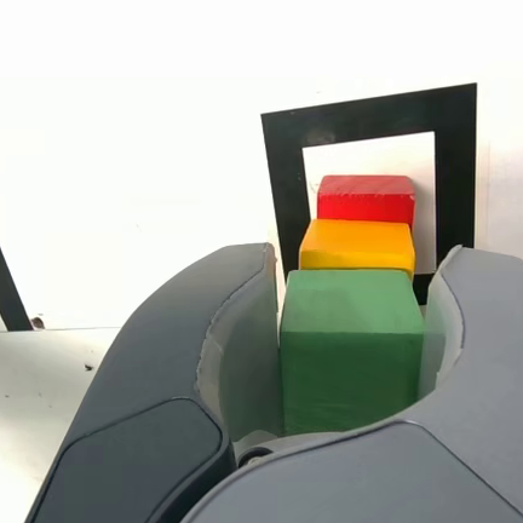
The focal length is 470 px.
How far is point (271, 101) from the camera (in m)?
0.222
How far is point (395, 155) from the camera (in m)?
0.223
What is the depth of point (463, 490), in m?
0.055
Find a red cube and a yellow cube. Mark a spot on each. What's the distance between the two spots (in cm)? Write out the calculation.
Red cube: at (375, 199), depth: about 19.2 cm
Yellow cube: at (338, 245), depth: about 17.3 cm
Difference in the image plane: about 2.7 cm
Depth difference = 19.2 - 17.3 = 1.9 cm
Straight-line distance = sqrt(difference in the image plane^2 + depth difference^2) = sqrt(2.7^2 + 1.9^2) = 3.3 cm
